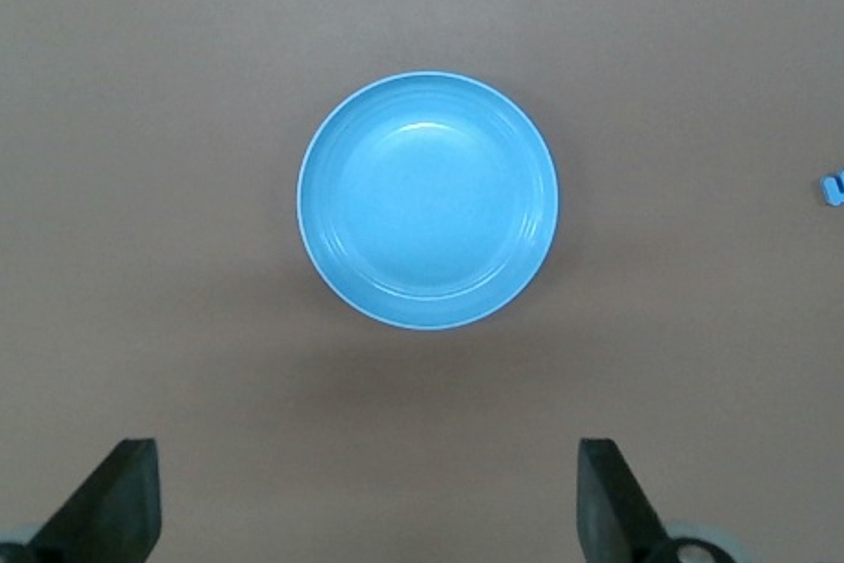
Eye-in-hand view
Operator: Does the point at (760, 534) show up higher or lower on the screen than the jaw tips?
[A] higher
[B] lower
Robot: [B]
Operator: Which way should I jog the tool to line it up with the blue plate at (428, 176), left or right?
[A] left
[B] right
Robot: [B]
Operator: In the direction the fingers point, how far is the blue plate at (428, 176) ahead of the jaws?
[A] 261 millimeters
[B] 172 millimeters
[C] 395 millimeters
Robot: [C]
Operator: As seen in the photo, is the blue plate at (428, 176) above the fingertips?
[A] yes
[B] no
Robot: [A]
